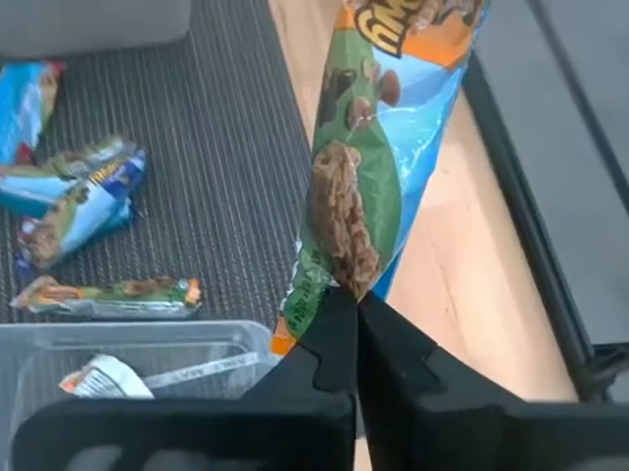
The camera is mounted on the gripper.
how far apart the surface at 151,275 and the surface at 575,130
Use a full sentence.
The surface at 151,275 and the surface at 575,130 sit about 168.7 cm from each other.
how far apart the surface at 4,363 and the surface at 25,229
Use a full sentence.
The surface at 4,363 and the surface at 25,229 sit about 10.2 cm from each other.
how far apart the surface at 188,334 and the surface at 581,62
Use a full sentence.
The surface at 188,334 and the surface at 581,62 sit about 192.4 cm from each other.
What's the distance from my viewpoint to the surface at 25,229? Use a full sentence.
Along the camera's viewing axis, the surface at 25,229 is 33.4 cm out.
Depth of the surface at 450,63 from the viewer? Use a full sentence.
The surface at 450,63 has a depth from the camera of 9.5 cm.
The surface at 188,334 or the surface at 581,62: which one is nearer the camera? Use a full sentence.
For the surface at 188,334 versus the surface at 581,62, closer to the camera is the surface at 188,334.
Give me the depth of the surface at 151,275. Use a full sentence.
The picture puts the surface at 151,275 at a depth of 35.8 cm.
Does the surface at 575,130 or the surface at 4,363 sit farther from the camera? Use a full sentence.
Seen from the camera, of the surface at 575,130 and the surface at 4,363 the further one is the surface at 575,130.
